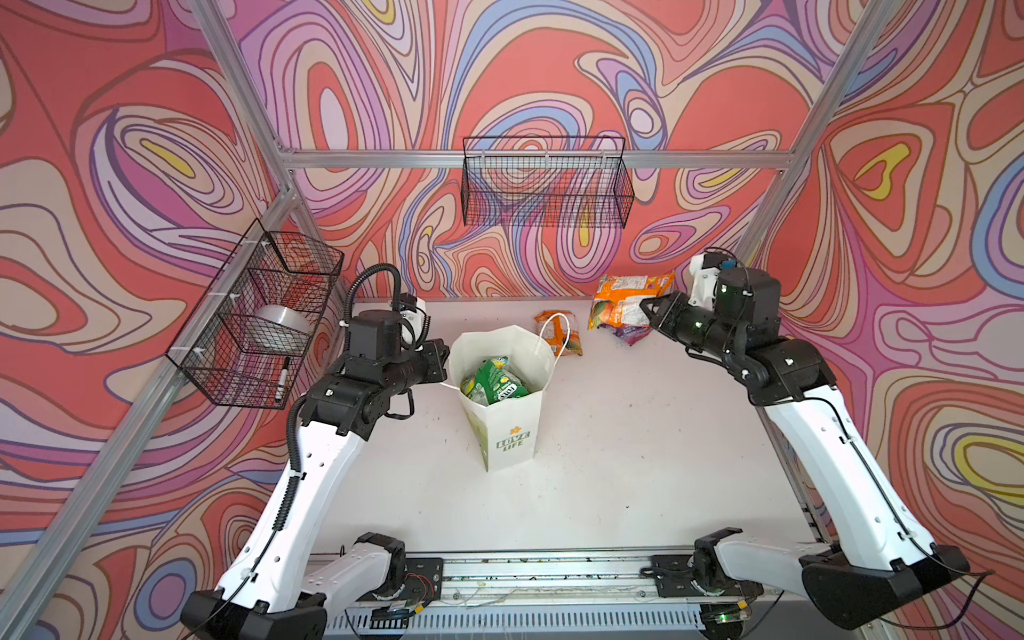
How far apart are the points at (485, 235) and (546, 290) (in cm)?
28.2
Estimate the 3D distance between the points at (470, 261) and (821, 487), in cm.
96.4
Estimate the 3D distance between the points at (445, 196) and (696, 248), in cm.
73.7
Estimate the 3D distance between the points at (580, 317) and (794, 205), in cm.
59.8
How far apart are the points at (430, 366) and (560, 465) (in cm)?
44.2
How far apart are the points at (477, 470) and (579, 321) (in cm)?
52.5
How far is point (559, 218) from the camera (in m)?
1.079
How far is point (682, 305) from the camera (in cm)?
59.0
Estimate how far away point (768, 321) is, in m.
0.484
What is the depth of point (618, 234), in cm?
112.5
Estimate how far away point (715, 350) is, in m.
0.539
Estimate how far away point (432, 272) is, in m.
1.205
